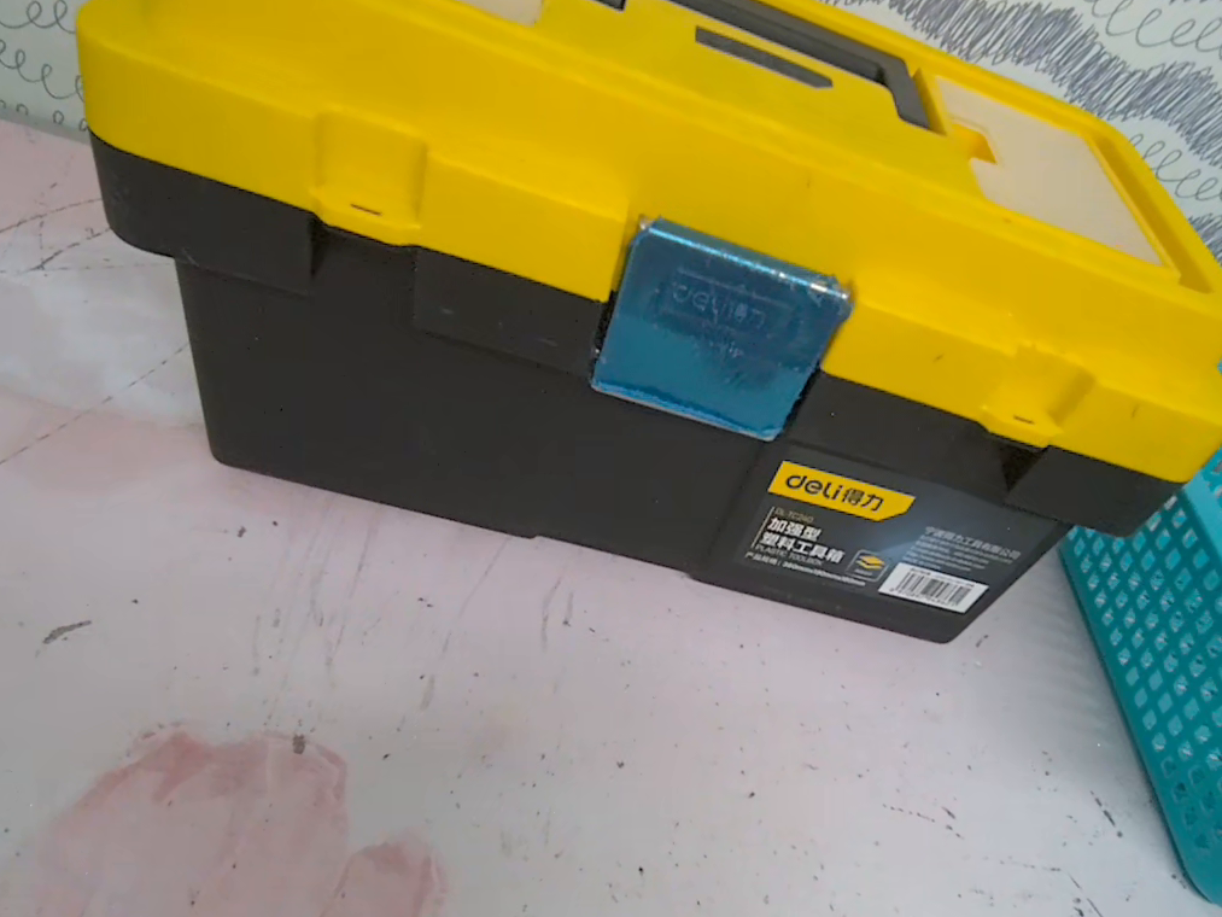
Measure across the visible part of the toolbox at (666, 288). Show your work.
True size ~ 34.0 cm
Opposite edges: (81, 53), (1172, 492)
Size in pixels = sqrt((1172 - 81)**2 + (492 - 53)**2) = 1176 px
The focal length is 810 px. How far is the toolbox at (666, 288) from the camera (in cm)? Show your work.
Distance from the camera = focal length * true size / size in pixels = 810 * 34.0 / 1176 = 23.4 cm
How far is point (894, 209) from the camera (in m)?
0.227
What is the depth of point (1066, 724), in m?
0.373
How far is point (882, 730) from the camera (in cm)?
34.1
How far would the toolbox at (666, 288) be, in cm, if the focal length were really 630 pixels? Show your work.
Distance from the camera = focal length * true size / size in pixels = 630 * 34.0 / 1176 = 18.2 cm
